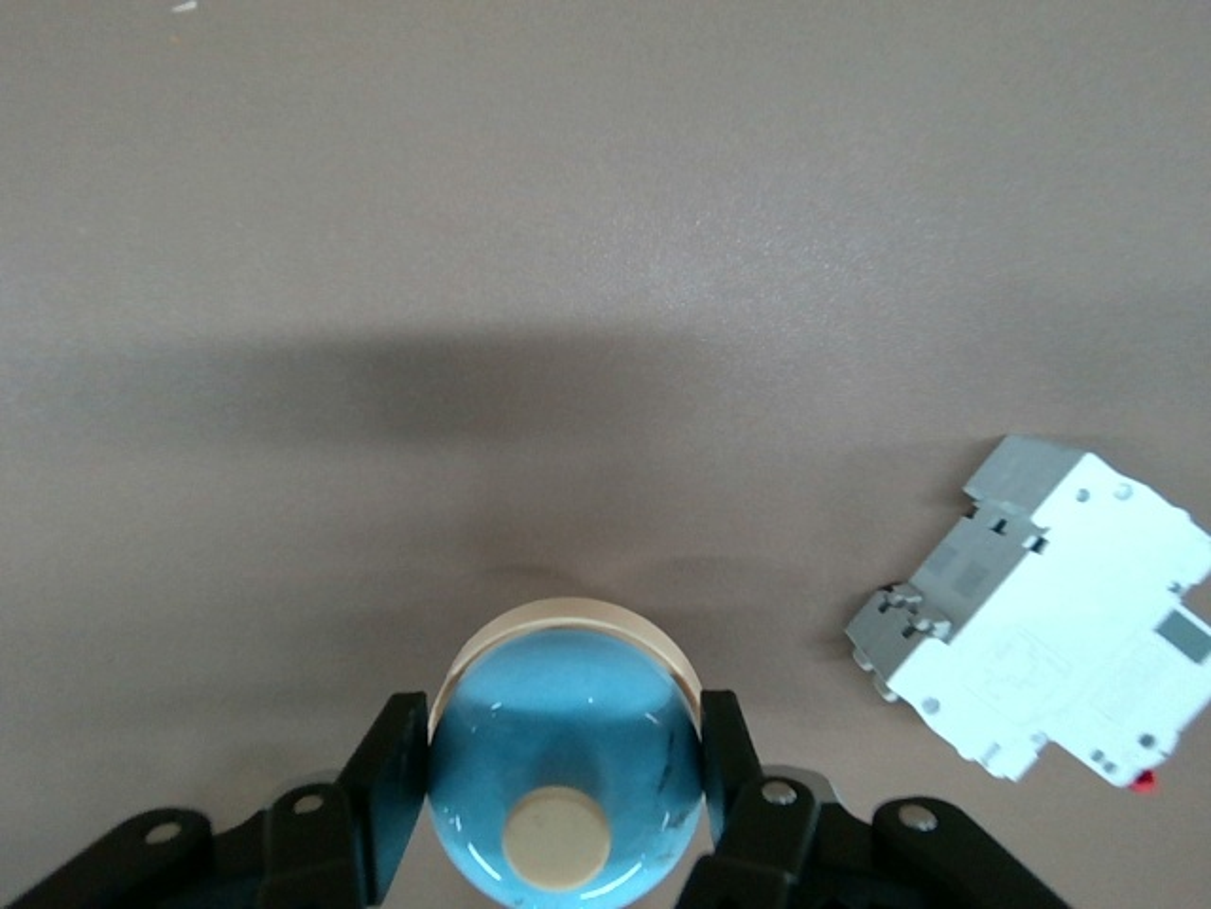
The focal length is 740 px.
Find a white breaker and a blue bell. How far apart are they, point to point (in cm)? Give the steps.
White breaker: pixel (1041, 606), depth ≈ 17.2 cm
Blue bell: pixel (566, 766), depth ≈ 13.6 cm
Difference in the image plane ≈ 11.3 cm
Depth difference = 17.2 - 13.6 = 3.6 cm
Distance = √(difference in the image plane² + depth difference²) = √(11.3² + 3.6²) = 11.9 cm
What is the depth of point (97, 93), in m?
0.188
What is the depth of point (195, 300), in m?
0.196
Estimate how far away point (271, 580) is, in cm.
20.9
